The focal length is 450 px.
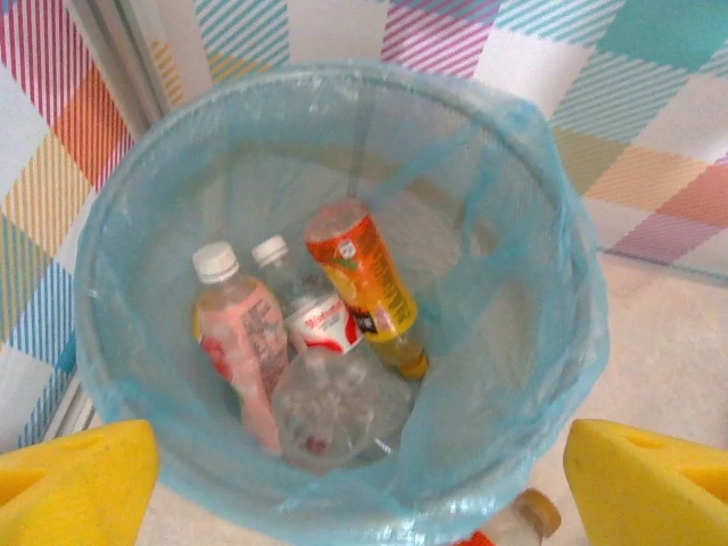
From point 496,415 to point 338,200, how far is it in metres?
0.228

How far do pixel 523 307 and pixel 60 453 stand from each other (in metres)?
0.254

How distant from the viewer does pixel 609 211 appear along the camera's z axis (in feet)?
1.767

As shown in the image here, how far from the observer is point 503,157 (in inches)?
11.03

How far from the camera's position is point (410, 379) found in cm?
47.8

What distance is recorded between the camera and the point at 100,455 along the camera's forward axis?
7.5 centimetres

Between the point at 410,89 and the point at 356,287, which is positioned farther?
the point at 356,287

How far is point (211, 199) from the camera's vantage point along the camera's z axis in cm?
31.9

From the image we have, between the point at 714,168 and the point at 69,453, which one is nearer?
the point at 69,453

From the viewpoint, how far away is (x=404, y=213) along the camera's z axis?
37.8cm

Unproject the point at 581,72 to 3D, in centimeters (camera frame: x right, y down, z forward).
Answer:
(19.7, -17.8, 38.9)

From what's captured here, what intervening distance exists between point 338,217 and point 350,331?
10.3 cm

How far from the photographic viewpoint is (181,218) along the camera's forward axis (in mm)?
297

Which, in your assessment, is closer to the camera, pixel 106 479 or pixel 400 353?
pixel 106 479

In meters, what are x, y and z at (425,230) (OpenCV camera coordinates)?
(0.058, -0.037, 0.378)

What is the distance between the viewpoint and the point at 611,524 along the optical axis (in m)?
0.078

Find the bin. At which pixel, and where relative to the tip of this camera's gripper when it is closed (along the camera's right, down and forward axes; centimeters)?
(529, 286), offset (10.5, -2.8, 18.0)

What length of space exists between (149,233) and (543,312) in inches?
9.10
